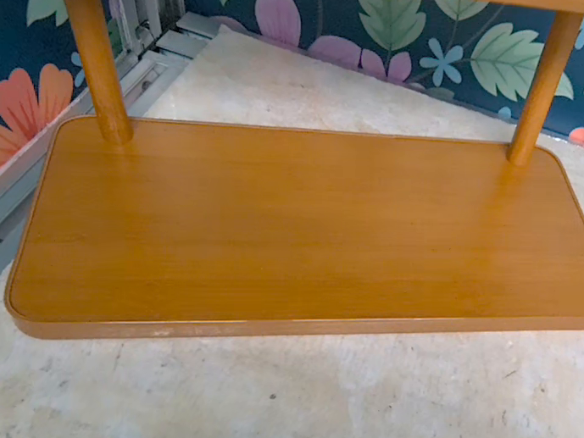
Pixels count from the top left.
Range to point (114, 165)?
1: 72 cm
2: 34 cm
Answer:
2: 34 cm
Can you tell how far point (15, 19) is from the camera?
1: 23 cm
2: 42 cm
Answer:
2: 42 cm
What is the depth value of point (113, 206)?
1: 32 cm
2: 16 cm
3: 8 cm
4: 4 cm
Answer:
1: 32 cm
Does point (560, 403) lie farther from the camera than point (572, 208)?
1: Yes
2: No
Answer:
2: No
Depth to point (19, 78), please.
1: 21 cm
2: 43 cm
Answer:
2: 43 cm
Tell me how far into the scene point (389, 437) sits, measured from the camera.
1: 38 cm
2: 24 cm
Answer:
2: 24 cm
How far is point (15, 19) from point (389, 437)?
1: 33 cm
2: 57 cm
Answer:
1: 33 cm
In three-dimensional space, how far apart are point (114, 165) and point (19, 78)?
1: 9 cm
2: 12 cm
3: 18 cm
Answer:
2: 12 cm
